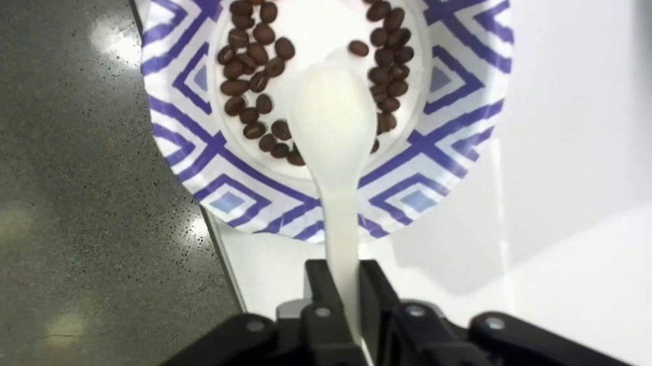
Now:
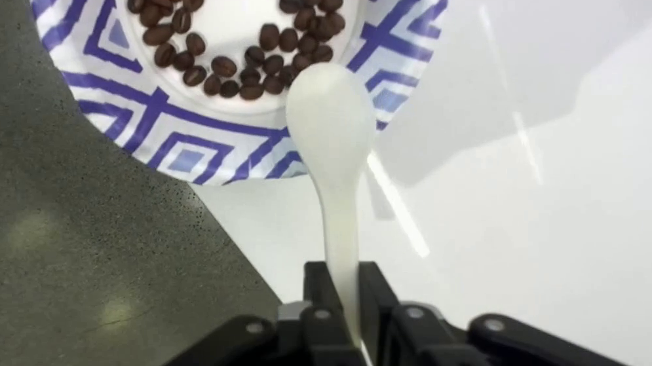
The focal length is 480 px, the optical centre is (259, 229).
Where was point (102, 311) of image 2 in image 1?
[58, 321]
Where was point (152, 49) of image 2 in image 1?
[225, 98]
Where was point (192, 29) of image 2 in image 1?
[265, 91]
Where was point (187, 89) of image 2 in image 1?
[244, 140]
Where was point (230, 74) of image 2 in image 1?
[285, 138]
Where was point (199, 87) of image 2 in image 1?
[255, 141]
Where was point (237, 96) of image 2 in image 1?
[285, 159]
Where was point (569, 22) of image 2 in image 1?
[583, 180]
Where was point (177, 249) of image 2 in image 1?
[153, 281]
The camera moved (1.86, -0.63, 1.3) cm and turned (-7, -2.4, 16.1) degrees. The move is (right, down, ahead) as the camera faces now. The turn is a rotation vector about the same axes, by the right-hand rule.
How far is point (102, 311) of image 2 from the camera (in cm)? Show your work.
In image 1: (58, 321)
Lens distortion: small
Corrected for the turn = (58, 321) rotated by (7, 2.4, -16.1) degrees = (109, 308)
Disparity in x = 109 - 102 = 7 px, too small to triangulate
Estimated depth ≈ 135.1 cm
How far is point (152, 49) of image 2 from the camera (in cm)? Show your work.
In image 1: (225, 98)
Lens distortion: small
Corrected for the turn = (225, 98) rotated by (7, 2.4, -16.1) degrees = (199, 46)
Disparity in x = 199 - 152 = 47 px
Pixels from centre = 199 - 259 = -60 px
Depth = (focal length · move right - pixels from centre · move ahead) / disparity = (480 · 1.86 - (-60) · 1.3) / 47 = (892.8 - (-78)) / 47 = 970.8 / 47 = 20.7 cm
